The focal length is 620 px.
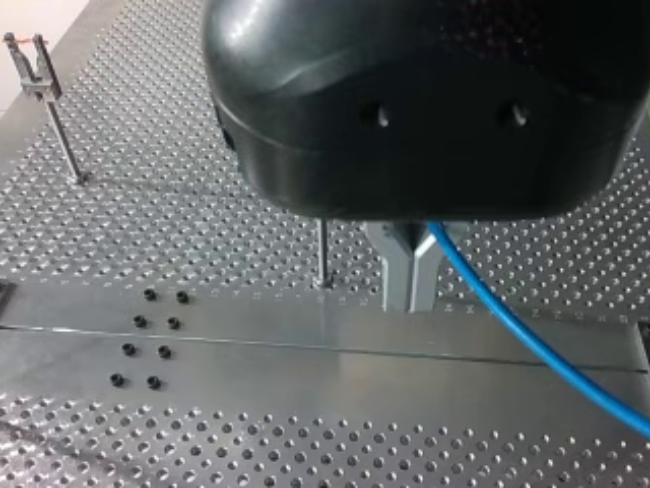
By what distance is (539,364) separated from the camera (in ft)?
1.708

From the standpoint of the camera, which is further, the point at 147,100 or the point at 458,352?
the point at 147,100

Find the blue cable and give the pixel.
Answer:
[575,377]

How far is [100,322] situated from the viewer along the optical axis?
565mm

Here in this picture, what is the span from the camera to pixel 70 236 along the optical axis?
63.9 cm

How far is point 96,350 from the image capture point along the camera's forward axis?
544 millimetres

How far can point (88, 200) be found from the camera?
67.7cm

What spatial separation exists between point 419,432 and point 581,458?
12.6 centimetres

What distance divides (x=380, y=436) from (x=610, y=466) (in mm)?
177

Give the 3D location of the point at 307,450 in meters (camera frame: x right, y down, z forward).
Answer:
(-0.013, 0.160, 0.476)

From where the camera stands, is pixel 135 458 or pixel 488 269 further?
pixel 488 269

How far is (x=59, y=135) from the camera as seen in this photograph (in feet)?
2.141

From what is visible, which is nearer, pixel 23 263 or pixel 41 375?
pixel 41 375

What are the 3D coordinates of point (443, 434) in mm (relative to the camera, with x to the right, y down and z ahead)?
(94, 151, 480)

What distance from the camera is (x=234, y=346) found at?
54.4cm

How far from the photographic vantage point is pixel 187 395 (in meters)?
0.511

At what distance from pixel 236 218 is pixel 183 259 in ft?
0.238

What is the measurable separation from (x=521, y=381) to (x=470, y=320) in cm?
7.3
